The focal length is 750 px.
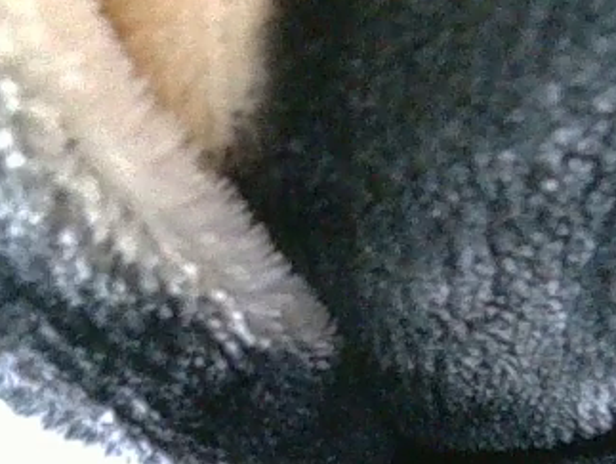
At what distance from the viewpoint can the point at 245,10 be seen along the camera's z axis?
5.8 cm

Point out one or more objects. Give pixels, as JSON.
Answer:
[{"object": "pillowcase", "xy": [569, 182]}]

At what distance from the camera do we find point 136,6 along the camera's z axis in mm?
57

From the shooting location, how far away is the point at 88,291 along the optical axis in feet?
0.18

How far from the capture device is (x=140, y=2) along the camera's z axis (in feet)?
0.19
